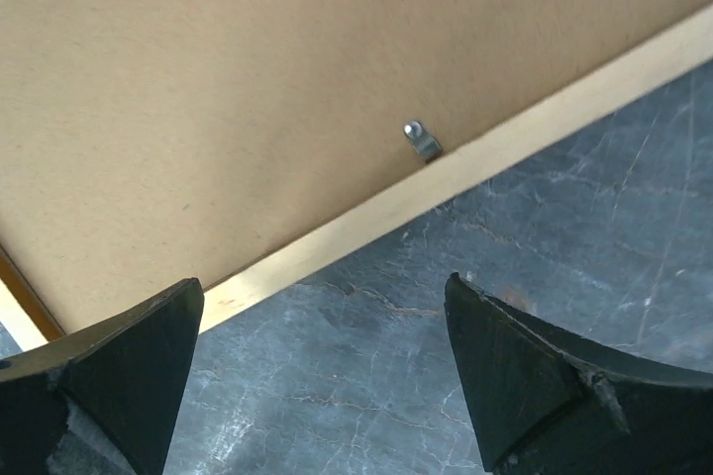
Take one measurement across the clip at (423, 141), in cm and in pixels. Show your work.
Physical size ≈ 1.8 cm
Opposite edges: (410, 121), (435, 159)
Apparent size = √((435 − 410)² + (159 − 121)²) = 45 px
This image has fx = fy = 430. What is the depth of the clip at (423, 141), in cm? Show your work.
Distance = focal length × physical size / apparent size = 430 × 1.8 / 45 = 17.2 cm
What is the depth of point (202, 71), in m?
0.171
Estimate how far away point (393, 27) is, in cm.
16.1
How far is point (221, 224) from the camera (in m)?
0.186
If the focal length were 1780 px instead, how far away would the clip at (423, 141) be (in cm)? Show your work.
Distance = focal length × physical size / apparent size = 1780 × 1.8 / 45 = 71.2 cm
